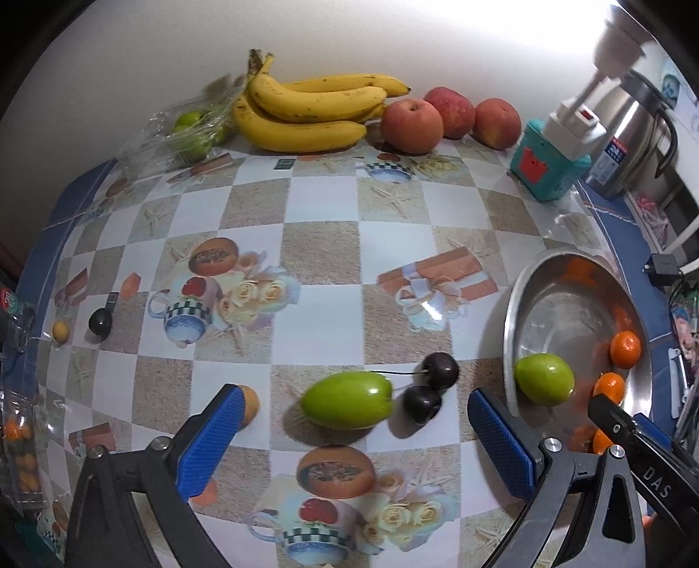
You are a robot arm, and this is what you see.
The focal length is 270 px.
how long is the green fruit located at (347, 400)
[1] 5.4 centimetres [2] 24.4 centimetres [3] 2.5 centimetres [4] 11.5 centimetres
1
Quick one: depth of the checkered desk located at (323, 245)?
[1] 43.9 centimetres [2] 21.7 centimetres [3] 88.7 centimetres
2
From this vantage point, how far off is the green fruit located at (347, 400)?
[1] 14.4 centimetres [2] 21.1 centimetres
1
